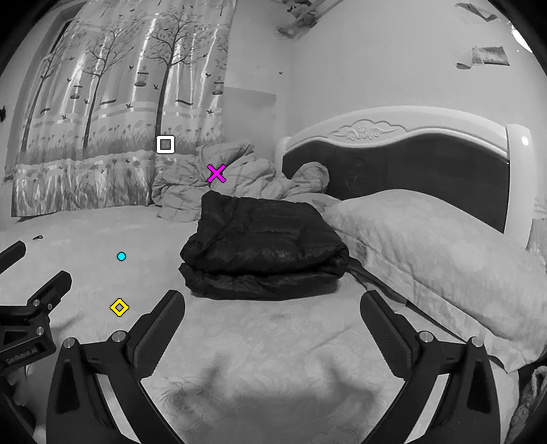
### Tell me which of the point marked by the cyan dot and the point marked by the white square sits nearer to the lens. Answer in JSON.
{"result": "point marked by the cyan dot"}

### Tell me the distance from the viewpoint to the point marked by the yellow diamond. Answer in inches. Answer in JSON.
{"result_in": 10.0}

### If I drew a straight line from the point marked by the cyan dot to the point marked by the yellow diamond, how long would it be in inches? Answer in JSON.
{"result_in": 9.4}

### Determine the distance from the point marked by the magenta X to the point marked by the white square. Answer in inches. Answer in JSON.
{"result_in": 19.6}

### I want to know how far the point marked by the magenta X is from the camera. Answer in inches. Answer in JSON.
{"result_in": 36.2}

